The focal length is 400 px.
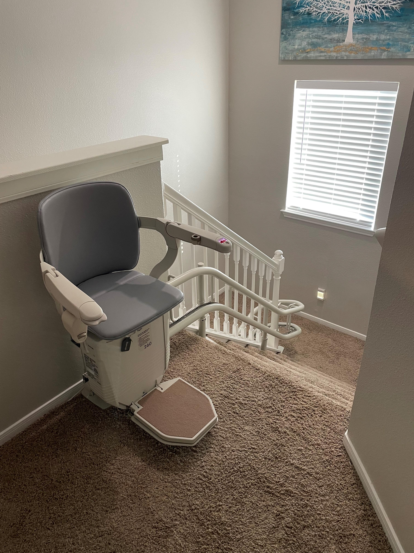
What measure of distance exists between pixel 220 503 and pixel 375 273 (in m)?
3.15

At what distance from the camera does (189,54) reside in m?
3.68

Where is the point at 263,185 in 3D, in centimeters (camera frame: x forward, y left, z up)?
(452, -64, 102)

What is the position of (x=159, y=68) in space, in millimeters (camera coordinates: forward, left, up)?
(3439, 403, 1778)

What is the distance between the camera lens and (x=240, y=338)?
3.32 meters

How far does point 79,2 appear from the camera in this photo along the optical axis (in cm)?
270

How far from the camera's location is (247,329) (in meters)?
3.79

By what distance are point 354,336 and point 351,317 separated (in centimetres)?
22

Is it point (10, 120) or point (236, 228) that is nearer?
point (10, 120)

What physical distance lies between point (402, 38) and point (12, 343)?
353cm

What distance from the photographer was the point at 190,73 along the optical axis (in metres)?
3.76

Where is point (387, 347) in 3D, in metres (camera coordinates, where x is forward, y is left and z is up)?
(1.36, -0.61, -0.24)

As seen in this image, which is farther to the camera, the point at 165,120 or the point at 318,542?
the point at 165,120

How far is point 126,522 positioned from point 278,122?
379 cm

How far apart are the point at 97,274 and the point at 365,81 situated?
307cm

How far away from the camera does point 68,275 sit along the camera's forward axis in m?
1.59

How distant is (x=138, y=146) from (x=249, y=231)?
3.06 meters

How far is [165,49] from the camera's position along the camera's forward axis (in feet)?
11.2

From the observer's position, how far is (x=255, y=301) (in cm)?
304

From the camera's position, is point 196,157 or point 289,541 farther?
point 196,157

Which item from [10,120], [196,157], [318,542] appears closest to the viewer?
[318,542]

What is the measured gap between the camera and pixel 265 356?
2.96 m

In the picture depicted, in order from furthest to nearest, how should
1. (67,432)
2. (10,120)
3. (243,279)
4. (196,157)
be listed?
(196,157) → (243,279) → (10,120) → (67,432)
